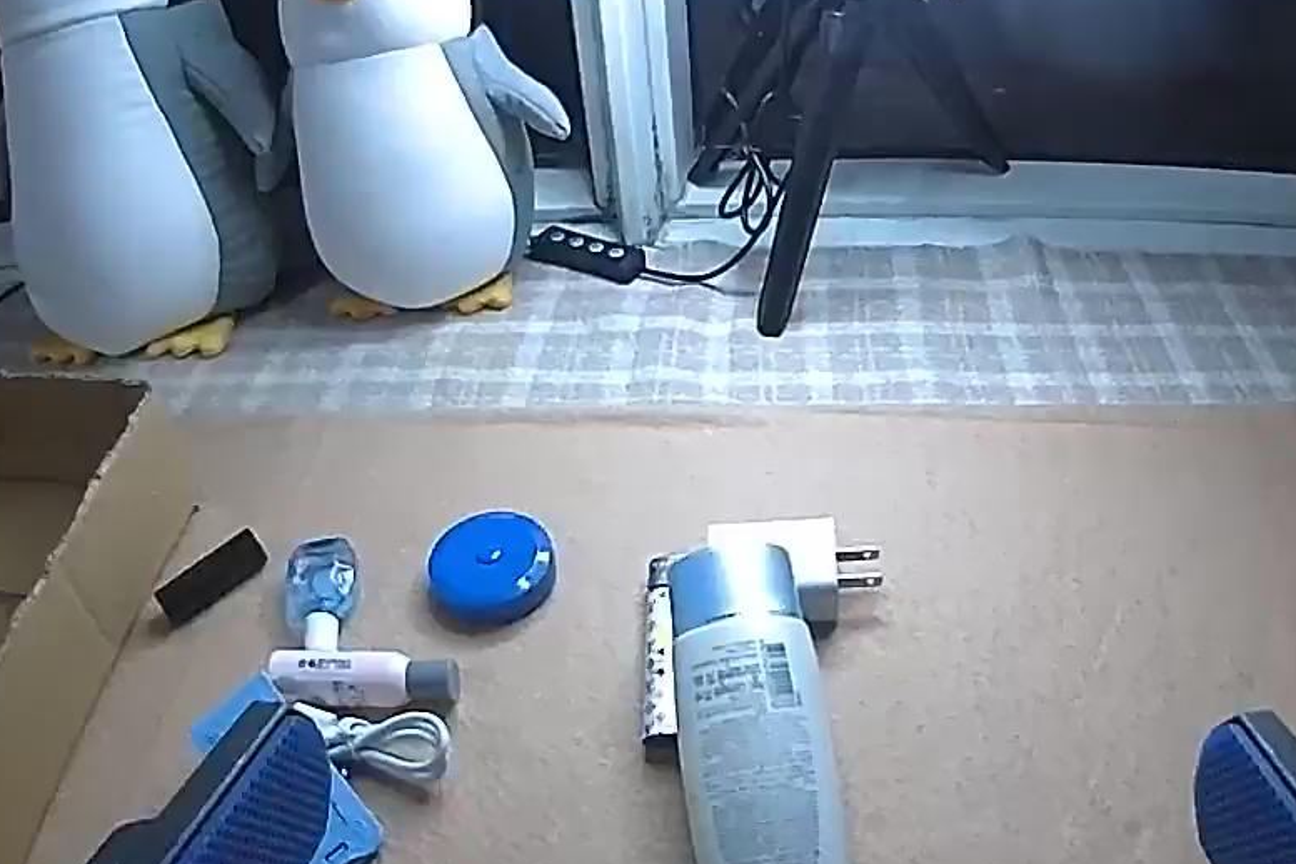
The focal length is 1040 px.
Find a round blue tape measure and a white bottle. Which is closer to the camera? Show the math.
Round blue tape measure: at (491, 569), depth ≈ 38.2 cm
White bottle: at (763, 761), depth ≈ 29.7 cm
Compare the depths: 29.7 < 38.2
Closer: white bottle
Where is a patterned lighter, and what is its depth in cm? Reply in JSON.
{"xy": [654, 678], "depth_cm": 34.9}
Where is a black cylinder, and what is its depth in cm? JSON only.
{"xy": [207, 577], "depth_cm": 38.2}
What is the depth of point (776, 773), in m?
0.295
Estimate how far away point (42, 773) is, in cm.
30.1
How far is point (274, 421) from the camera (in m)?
0.475
